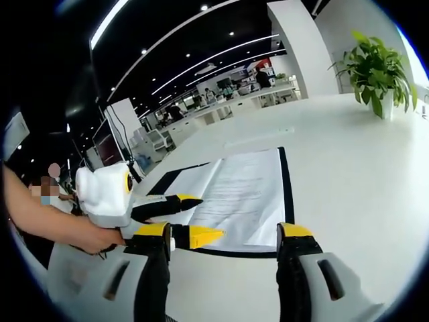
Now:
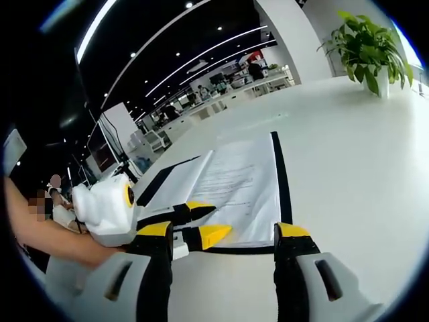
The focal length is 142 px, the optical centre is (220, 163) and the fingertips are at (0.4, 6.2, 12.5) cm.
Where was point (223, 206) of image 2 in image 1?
[232, 214]
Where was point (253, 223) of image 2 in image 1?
[259, 230]
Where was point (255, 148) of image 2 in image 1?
[263, 162]
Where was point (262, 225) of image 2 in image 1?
[268, 232]
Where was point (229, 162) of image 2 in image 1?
[238, 172]
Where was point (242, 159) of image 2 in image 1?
[251, 170]
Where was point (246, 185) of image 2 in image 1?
[254, 197]
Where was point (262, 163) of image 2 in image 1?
[269, 177]
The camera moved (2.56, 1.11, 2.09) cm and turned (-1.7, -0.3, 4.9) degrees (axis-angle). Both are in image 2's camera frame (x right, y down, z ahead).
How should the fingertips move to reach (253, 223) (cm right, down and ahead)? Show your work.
In image 1: (259, 230)
Lens distortion: too large to triangulate
Depth ≈ 16.6 cm
Right of the camera ≈ 4.2 cm
Down from the camera ≈ 7.6 cm
Offset = (right, down, depth) − fingertips = (4.2, 7.6, 16.6) − (0.4, 6.2, 12.5) = (3.8, 1.4, 4.1) cm
Is that point where the fingertips would close? no
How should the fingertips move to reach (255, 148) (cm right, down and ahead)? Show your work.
In image 1: (263, 162)
Lens distortion: small
With the camera's turn undone = (263, 162) rotated by (1.7, 0.3, -4.9) degrees = (263, 154)
Shift in x = 263 − 255 = 8 px, too small to triangulate
Depth ≈ 33.4 cm
Right of the camera ≈ 8.6 cm
Down from the camera ≈ -3.7 cm
Offset = (right, down, depth) − fingertips = (8.6, -3.7, 33.4) − (0.4, 6.2, 12.5) = (8.2, -9.9, 20.9) cm
Is that point where the fingertips would close? no
